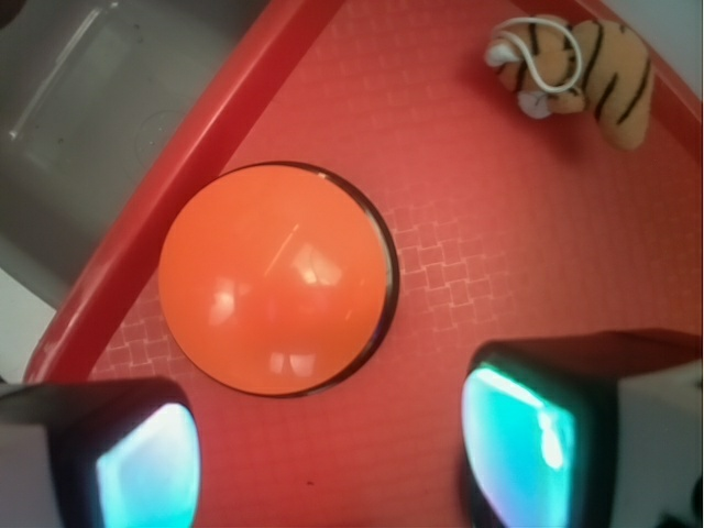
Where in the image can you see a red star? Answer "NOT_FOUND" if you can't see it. NOT_FOUND
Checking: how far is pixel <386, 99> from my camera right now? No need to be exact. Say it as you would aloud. Fourteen centimetres
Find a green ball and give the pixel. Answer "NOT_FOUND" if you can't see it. NOT_FOUND
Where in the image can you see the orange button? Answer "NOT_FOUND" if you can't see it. <276, 276>
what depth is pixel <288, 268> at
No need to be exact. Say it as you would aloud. Eleven centimetres
